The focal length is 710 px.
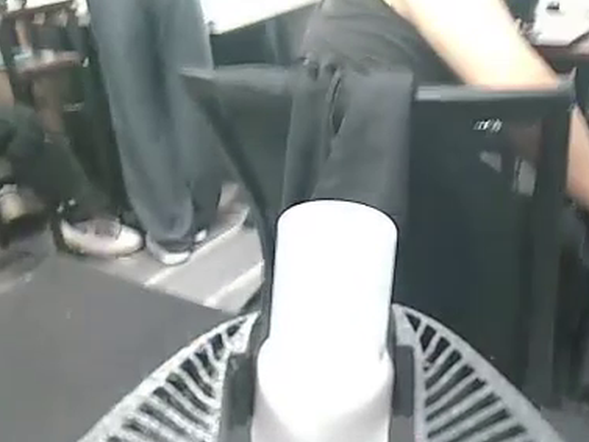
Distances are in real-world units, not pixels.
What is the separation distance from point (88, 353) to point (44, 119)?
5.526 ft

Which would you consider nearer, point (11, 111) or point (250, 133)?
point (250, 133)

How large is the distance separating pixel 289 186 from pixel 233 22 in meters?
1.441

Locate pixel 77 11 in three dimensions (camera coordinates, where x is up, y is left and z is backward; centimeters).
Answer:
(60.7, 62.6, -210.5)

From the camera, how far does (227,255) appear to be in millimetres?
2132

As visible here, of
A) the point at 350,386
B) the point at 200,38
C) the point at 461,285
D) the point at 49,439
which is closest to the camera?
the point at 350,386

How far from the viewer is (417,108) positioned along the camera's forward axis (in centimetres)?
63.5

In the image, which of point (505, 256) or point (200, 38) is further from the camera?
point (200, 38)

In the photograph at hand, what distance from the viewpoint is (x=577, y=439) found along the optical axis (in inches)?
18.99

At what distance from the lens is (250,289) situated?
195.1 centimetres

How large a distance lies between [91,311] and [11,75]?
158.3 centimetres

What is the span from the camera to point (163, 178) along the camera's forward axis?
2.072 metres

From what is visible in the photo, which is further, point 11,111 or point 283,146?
point 11,111

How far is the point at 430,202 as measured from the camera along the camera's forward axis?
69.0cm

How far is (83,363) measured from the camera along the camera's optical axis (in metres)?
0.640

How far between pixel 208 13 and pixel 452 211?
1.577m

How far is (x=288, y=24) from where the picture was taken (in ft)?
7.272

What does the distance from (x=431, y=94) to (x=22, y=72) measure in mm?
1724

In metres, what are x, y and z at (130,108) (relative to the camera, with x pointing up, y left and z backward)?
(0.307, 0.445, -1.972)

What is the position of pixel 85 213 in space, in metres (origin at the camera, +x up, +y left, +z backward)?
(0.025, 0.636, -2.232)

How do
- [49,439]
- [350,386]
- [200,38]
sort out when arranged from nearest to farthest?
[350,386]
[49,439]
[200,38]

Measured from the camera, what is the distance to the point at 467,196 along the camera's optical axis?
0.684 metres

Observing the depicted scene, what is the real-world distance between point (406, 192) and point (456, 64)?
0.574ft
